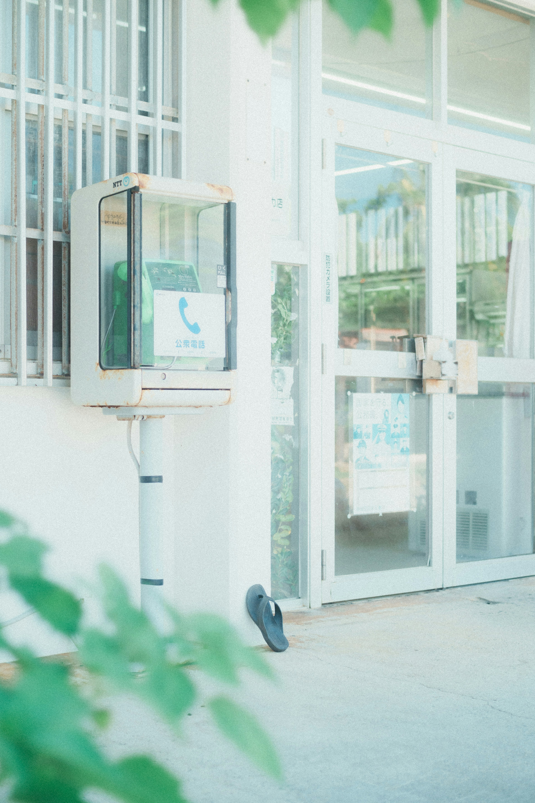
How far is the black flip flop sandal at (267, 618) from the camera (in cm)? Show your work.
Endpoints: (250, 587), (287, 648)
Real size ~ 28.0 cm
Size in pixels = sqrt((287 - 250)**2 + (648 - 587)**2) = 71 px
Focal length ~ 920 px
Depth = focal length * real size / size in pixels = 920 * 28.0 / 71 = 362.8 cm
